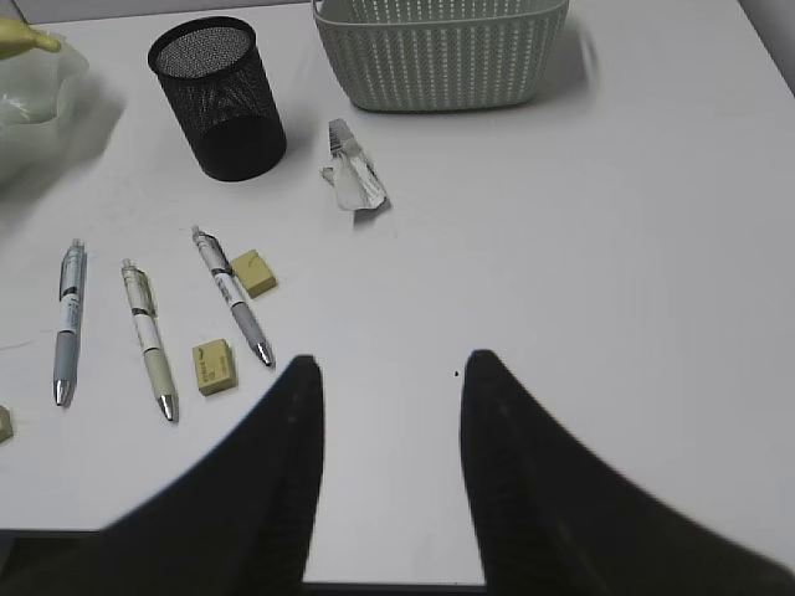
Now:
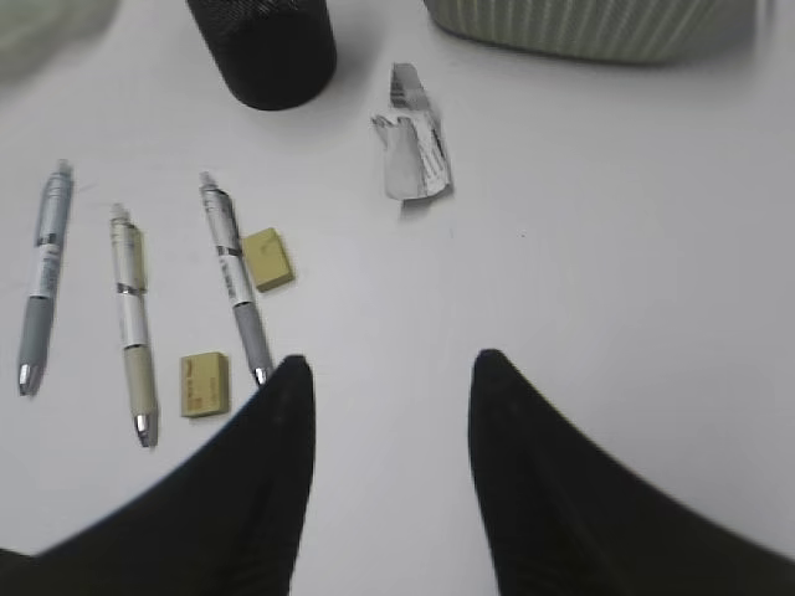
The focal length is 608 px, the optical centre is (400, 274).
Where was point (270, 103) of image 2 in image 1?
[240, 176]
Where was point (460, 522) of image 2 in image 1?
[440, 417]
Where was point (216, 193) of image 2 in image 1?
[206, 236]
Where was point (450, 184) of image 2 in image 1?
[387, 198]
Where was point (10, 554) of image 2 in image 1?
[53, 535]
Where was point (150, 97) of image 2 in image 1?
[144, 188]
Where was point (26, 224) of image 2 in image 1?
[48, 289]
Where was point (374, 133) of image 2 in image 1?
[323, 180]
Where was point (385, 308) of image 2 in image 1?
[353, 286]
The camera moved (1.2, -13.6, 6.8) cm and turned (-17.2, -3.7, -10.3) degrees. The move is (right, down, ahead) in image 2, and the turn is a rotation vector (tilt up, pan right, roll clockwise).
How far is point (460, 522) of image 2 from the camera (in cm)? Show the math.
Match in image 1: (440, 417)
Lens distortion: small
Without the rotation = (440, 417) rotated by (17.2, 3.7, 10.3) degrees = (469, 241)
Disparity in y = 241 - 522 = -281 px
Pixels from centre = 241 - 274 = -33 px
Depth = (focal length * move down - pixels from centre * move ahead) / disparity = (608 * (-13.6) - (-33) * 6.8) / (-281) = (-8268.8 - (-224.4)) / (-281) = -8044.4 / (-281) = 28.6 cm
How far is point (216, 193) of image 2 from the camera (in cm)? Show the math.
Match in image 1: (206, 236)
Lens distortion: small
Without the rotation = (206, 236) rotated by (17.2, 3.7, 10.3) degrees = (263, 13)
Disparity in y = 13 - 193 = -180 px
Pixels from centre = 13 - 274 = -261 px
Depth = (focal length * move down - pixels from centre * move ahead) / disparity = (608 * (-13.6) - (-261) * 6.8) / (-180) = (-8268.8 - (-1774.8)) / (-180) = -6494 / (-180) = 36.1 cm
